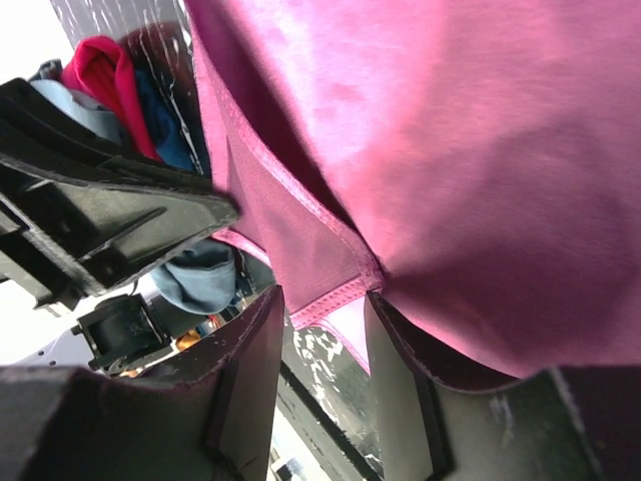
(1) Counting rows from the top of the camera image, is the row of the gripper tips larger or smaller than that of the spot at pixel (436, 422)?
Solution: Smaller
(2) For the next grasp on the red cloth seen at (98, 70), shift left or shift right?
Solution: Left
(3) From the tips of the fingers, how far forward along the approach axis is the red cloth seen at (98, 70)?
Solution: 17.4 cm
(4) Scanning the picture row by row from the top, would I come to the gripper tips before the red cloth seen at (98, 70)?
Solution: No
